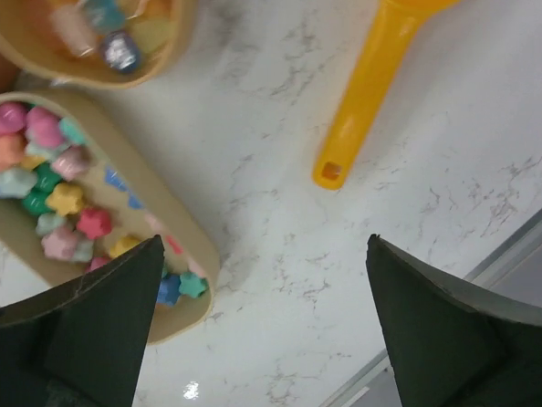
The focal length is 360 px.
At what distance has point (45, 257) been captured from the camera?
251 mm

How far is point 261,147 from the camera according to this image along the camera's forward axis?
9.72 inches

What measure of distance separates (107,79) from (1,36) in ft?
0.177

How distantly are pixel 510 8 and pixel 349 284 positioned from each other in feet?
0.708

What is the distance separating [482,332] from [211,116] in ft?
0.672

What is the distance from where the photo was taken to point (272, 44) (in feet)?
0.718

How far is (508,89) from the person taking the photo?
0.229 m

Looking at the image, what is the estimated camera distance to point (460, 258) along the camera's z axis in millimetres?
284

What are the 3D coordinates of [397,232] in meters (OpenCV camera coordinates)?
(0.097, 0.022, 0.274)

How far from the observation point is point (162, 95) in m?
0.232

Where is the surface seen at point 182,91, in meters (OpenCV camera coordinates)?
(-0.058, -0.073, 0.231)

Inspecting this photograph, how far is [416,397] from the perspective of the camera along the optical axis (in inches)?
4.04

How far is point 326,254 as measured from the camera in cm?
28.3

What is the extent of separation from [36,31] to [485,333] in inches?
9.85

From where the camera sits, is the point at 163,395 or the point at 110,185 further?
the point at 163,395

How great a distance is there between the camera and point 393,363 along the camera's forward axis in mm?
121

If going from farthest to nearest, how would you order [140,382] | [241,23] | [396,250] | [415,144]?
[140,382]
[415,144]
[241,23]
[396,250]

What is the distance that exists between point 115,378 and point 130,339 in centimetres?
1.3

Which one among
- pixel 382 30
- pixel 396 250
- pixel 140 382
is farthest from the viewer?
pixel 140 382

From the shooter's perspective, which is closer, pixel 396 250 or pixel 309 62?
pixel 396 250

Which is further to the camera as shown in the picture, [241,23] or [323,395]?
[323,395]

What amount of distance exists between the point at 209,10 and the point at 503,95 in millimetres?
195

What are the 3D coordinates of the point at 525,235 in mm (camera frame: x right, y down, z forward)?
(198, 25, 276)
